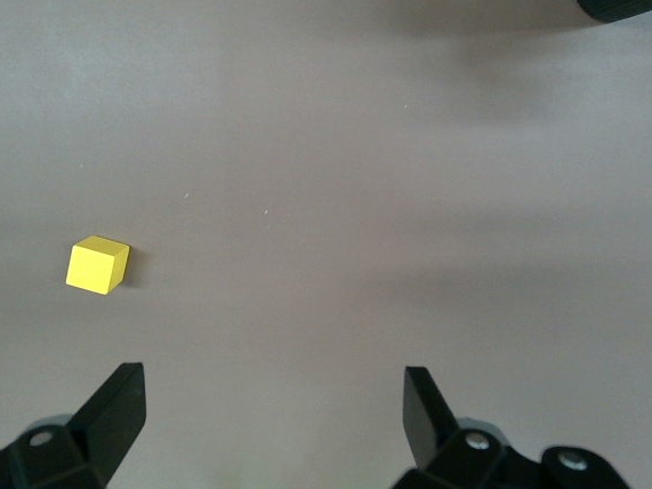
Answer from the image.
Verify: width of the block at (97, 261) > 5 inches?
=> Nope.
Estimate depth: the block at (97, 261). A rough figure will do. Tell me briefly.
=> 20 inches from the camera.
